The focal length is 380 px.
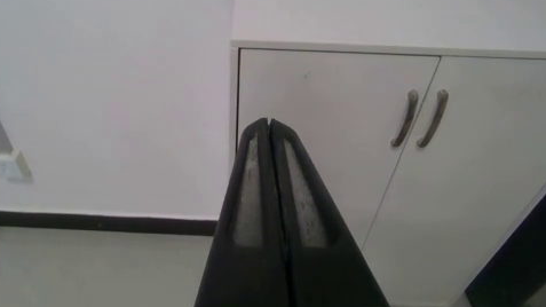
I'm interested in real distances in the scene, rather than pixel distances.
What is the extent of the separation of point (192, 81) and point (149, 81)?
0.285 feet

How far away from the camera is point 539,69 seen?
1.501 ft

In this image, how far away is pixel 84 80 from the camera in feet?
2.336

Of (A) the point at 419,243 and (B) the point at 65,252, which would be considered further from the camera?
(B) the point at 65,252

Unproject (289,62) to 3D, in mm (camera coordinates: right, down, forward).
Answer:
(16, -102, 422)

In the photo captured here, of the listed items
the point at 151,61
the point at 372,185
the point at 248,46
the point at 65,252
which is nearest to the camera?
the point at 248,46

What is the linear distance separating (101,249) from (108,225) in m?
0.065

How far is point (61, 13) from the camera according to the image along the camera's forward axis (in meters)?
0.623

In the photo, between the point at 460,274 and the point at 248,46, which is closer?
the point at 248,46

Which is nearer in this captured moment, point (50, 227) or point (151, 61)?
point (151, 61)

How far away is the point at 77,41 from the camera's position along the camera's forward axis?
65.8 cm

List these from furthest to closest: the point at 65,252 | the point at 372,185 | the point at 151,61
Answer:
the point at 65,252
the point at 151,61
the point at 372,185

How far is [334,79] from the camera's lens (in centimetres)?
44.4

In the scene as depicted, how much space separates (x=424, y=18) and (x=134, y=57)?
1.627 feet

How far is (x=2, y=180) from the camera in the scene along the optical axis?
87.7 centimetres

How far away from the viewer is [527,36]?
473mm

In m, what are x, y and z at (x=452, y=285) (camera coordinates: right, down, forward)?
(0.352, 0.262, 0.780)

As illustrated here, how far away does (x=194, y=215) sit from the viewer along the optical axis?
3.285 feet

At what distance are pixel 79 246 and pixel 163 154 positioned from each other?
15.31 inches

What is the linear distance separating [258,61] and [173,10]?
30.8 centimetres

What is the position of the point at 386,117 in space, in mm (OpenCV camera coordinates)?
(141, -46, 490)

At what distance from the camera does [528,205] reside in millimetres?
618

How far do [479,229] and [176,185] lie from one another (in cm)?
63.9
